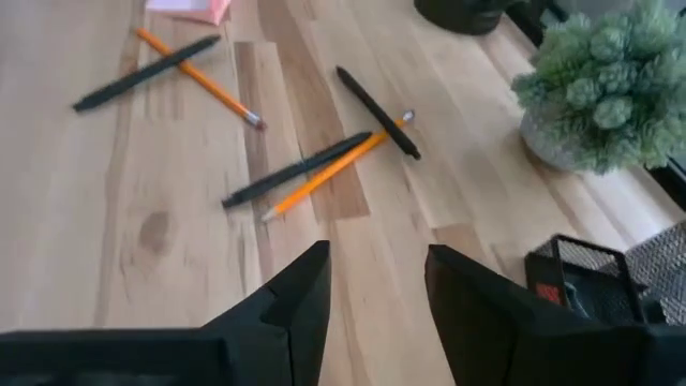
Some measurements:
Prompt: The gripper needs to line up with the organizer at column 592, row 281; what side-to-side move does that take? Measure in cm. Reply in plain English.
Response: Centering the tool tip on the organizer at column 592, row 281 calls for a sideways translation of 17.2cm right.

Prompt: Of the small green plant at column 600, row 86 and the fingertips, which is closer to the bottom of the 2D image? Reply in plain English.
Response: The fingertips are closer to the bottom edge than the small green plant at column 600, row 86.

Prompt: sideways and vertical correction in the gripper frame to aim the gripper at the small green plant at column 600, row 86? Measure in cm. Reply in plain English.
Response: To center the small green plant at column 600, row 86 on the tool axis, the gripper moves 16.7cm right and 4.0cm up.

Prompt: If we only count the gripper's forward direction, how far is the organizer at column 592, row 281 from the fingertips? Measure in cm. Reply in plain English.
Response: Projected onto the approach axis, the distance from the fingertips to the organizer at column 592, row 281 comes to 12.3cm.

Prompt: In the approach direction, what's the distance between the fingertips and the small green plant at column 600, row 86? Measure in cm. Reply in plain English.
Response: Moving straight along its axis, the tool tip reaches the level of the small green plant at column 600, row 86 after 15.9cm.

